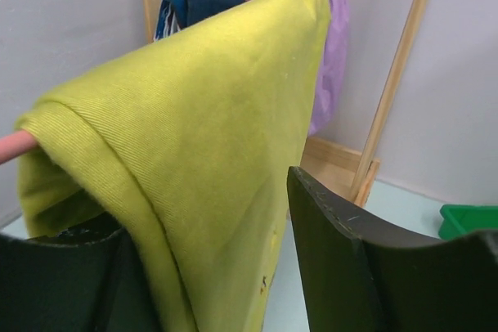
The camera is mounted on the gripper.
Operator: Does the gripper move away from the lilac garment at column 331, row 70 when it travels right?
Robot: No.
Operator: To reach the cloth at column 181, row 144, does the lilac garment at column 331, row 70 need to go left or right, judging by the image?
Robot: Left.
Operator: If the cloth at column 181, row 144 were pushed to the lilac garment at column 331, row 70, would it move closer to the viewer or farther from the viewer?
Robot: Farther.
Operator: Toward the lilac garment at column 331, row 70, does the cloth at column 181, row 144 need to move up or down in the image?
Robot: Up.
